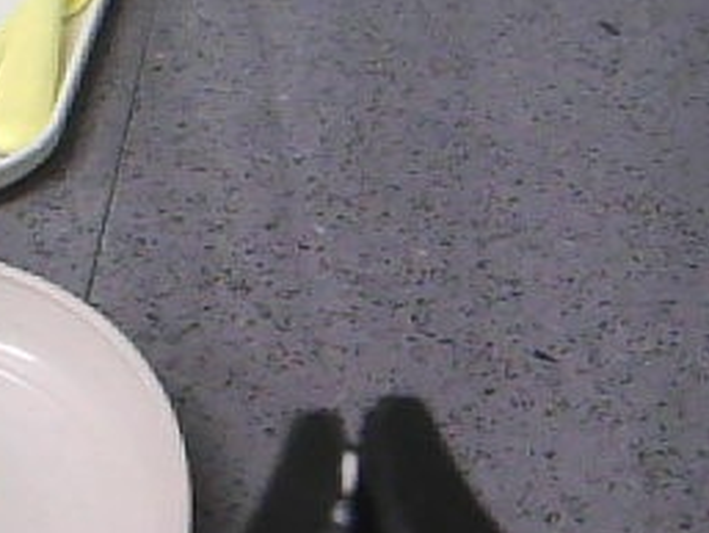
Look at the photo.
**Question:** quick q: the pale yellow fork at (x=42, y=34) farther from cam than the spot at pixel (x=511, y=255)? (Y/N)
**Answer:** Y

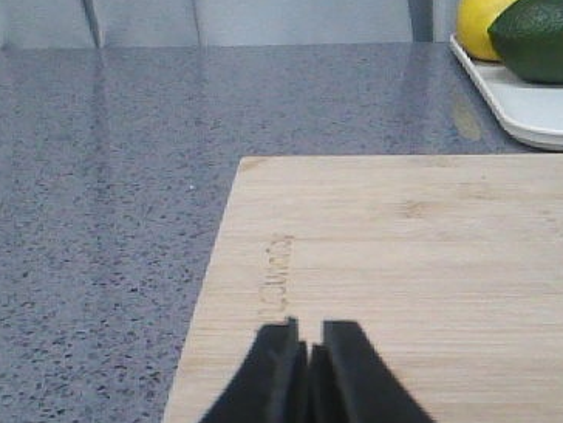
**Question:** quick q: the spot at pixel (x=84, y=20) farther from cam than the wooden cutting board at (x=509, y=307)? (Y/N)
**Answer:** Y

